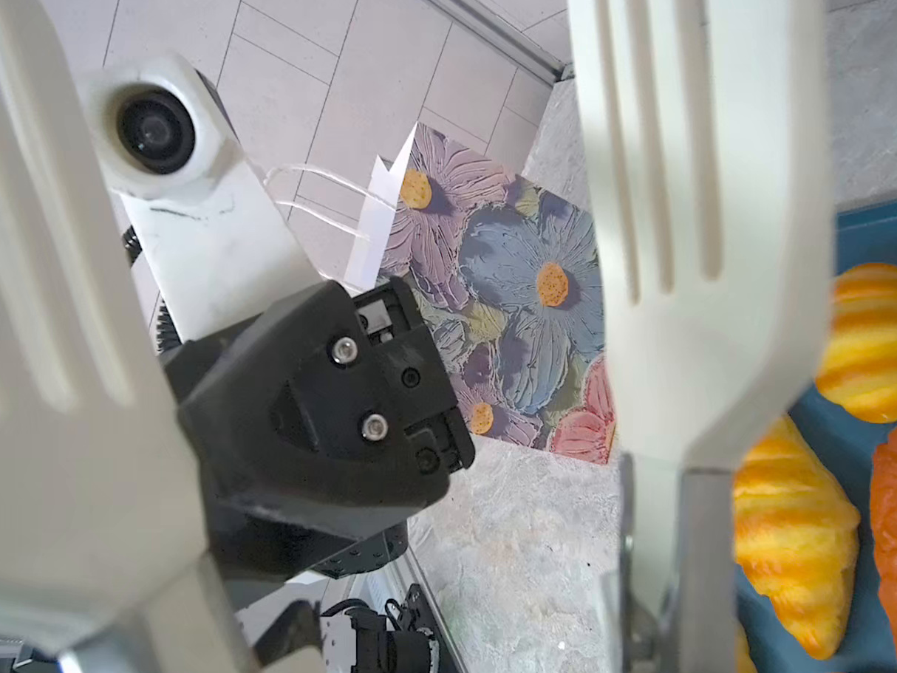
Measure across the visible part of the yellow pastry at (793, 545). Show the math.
Physical span ≈ 7.3 cm
Endpoints: (748, 579), (850, 503)
Apparent span = sqrt((850 - 748)^2 + (579 - 503)^2) = 127 px
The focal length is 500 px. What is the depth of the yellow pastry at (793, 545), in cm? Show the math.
Depth = focal length * physical span / apparent span = 500 * 7.3 / 127 = 28.7 cm
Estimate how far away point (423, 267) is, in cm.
38.5
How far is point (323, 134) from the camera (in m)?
0.716
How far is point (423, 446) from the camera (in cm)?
15.4
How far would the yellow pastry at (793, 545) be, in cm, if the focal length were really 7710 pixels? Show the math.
Depth = focal length * physical span / apparent span = 7710 * 7.3 / 127 = 443.2 cm
